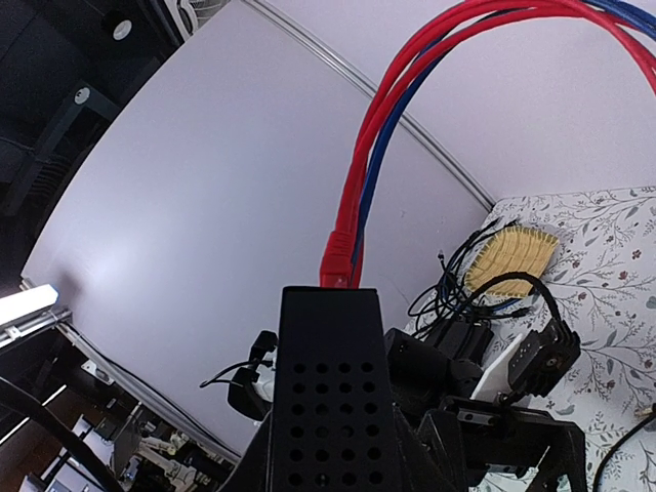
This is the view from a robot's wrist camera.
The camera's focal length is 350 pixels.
**how about the red plug near (338, 272), is it farther than 2 inches from the camera**
yes

**depth from camera for the spot at (370, 449)
(Unit: inches) Reply in plain English.**
The depth of the spot at (370, 449) is 2.4 inches.

**What distance separates the spot at (582, 217) from the camera in inches? Reply in plain English.**
From where the picture was taken, the spot at (582, 217) is about 21.0 inches away.

**How far back from the lens is the switch near (333, 401) in inches? Reply in plain English.**
The range from the camera to the switch near (333, 401) is 2.7 inches.

**the depth at the spot at (64, 114) in inches? Reply in plain English.**
The distance between the lens and the spot at (64, 114) is 78.3 inches.

